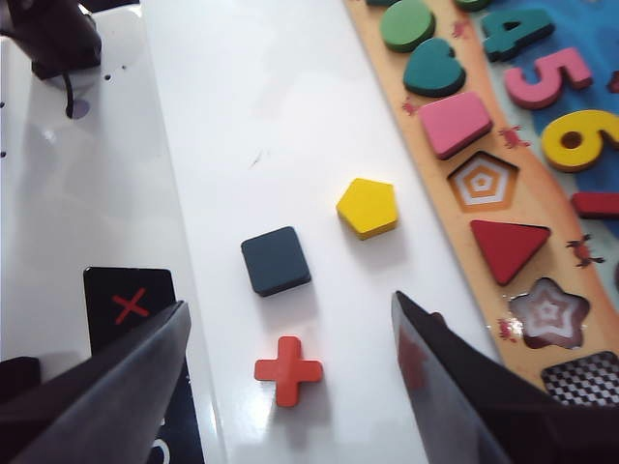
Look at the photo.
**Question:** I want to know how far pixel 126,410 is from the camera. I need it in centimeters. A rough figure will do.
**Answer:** about 9cm

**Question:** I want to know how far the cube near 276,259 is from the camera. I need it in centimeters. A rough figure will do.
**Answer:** about 25cm

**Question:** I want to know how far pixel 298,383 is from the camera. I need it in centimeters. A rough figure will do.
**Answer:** about 23cm

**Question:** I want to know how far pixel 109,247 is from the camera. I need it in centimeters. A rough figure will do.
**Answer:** about 31cm

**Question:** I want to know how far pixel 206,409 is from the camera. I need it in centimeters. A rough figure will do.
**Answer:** about 26cm

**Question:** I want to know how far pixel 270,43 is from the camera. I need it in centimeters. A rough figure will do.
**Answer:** about 31cm

